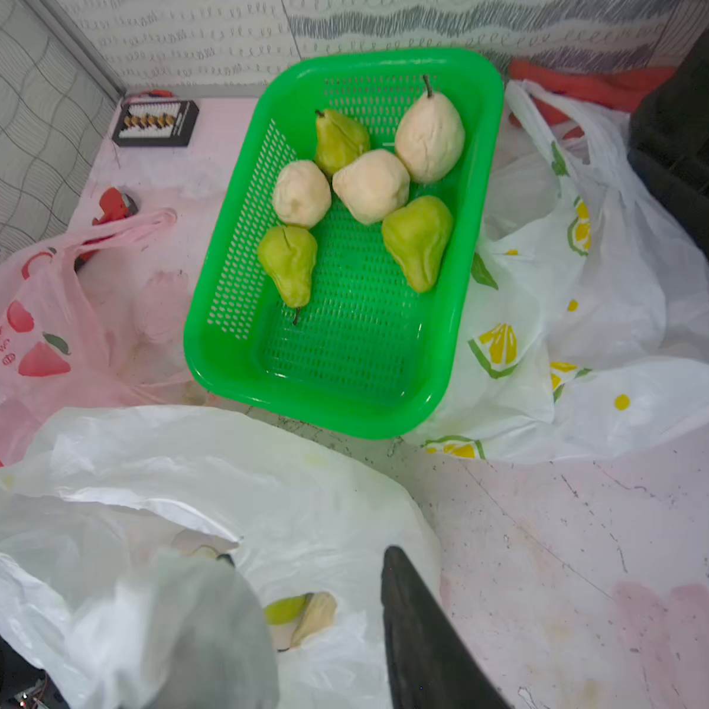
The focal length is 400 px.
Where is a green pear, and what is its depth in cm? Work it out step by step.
Position in the image: (342, 136)
Edges: (316, 149), (356, 120)
Size in pixels = √((356 - 316)² + (149 - 120)²) = 49 px
Real size ≈ 5.6 cm
Depth = focal length · real size / size in pixels = 400 · 5.6 / 49 = 45.7 cm
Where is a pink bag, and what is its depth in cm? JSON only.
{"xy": [51, 348], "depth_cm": 45.9}
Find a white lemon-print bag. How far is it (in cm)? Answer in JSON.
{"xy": [595, 353], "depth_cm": 33.6}
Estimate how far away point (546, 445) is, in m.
0.33
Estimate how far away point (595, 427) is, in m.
0.31
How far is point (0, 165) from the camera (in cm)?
60.6
